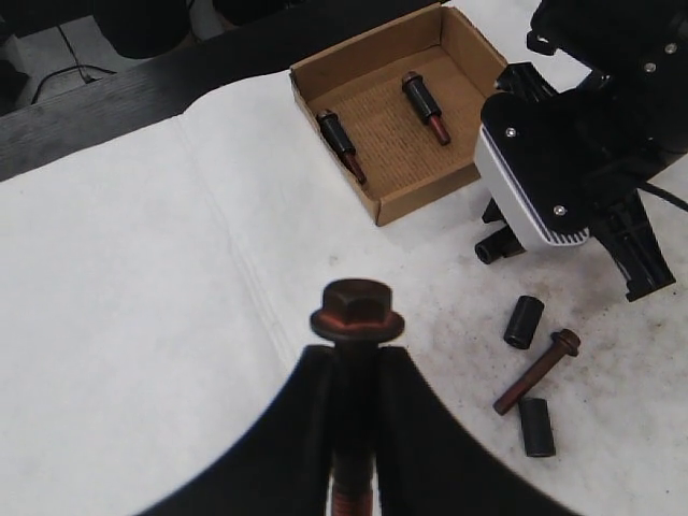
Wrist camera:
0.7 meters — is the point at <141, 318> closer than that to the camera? yes
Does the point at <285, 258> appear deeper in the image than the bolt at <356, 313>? yes
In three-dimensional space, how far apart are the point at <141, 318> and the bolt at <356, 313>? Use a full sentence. The actual distance between the point at <141, 318> and the bolt at <356, 313> is close to 0.320 meters.
